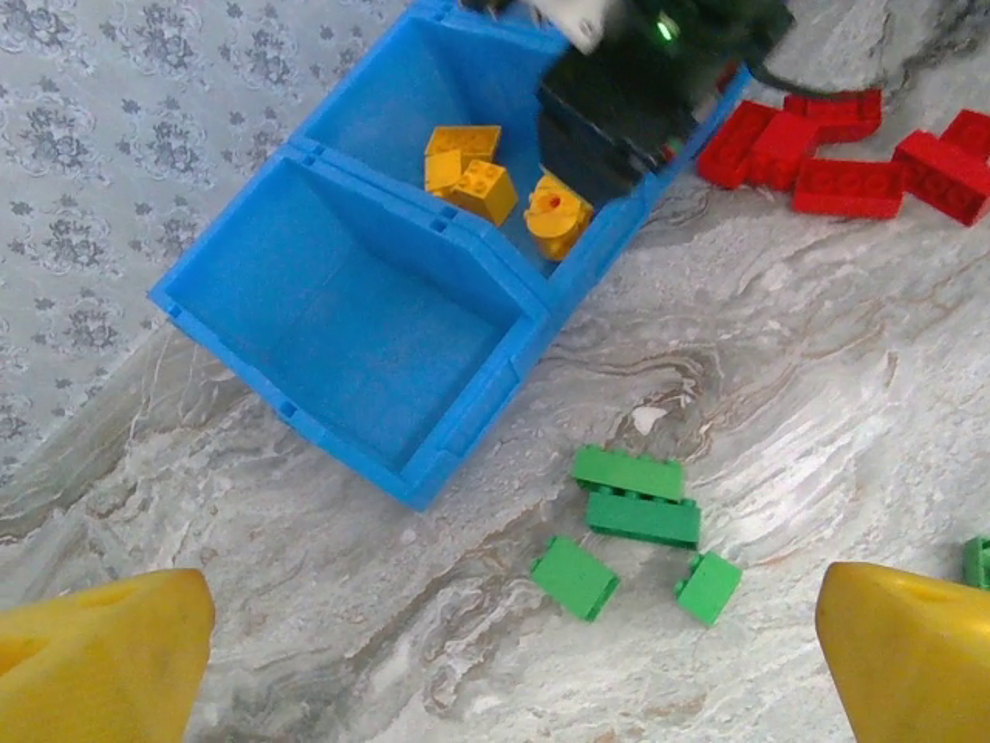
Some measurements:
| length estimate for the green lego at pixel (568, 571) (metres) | 0.043 |
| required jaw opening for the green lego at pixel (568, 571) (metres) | 0.031 |
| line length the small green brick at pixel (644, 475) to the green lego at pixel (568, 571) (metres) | 0.070 |
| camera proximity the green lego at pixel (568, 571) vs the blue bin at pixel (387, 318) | green lego |
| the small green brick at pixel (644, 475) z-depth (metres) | 0.353 |
